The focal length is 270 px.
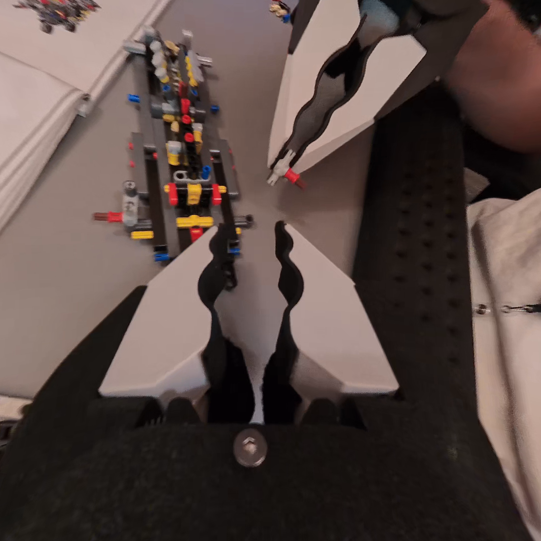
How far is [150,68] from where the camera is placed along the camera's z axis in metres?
0.21

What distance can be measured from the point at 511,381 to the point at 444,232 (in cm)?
13.2

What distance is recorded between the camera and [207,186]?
17.6cm

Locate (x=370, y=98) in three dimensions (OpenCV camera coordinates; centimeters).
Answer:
(5.8, -10.2, 15.9)

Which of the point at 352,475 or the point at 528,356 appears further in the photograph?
the point at 528,356

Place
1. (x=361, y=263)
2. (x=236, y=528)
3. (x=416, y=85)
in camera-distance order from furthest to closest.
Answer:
(x=361, y=263) > (x=416, y=85) > (x=236, y=528)

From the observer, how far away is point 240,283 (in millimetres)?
187

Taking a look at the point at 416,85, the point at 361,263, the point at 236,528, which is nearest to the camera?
the point at 236,528

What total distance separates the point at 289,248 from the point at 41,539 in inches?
3.98

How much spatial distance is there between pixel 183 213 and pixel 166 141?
0.07m

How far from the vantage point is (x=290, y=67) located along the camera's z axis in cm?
15.3

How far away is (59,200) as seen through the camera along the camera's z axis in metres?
0.17

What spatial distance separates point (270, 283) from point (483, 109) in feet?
0.99

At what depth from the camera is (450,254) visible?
0.779 feet

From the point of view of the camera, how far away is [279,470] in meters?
0.05

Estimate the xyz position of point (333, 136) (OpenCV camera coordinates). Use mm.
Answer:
(38, -84, 168)

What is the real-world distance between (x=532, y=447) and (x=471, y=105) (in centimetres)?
32.0

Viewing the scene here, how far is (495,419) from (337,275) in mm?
247

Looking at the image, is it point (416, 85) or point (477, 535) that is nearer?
point (477, 535)

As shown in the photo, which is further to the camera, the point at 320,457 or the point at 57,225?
the point at 57,225

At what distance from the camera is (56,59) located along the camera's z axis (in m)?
0.19

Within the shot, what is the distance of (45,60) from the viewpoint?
0.620 ft

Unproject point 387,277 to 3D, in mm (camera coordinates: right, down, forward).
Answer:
(85, 4, 206)
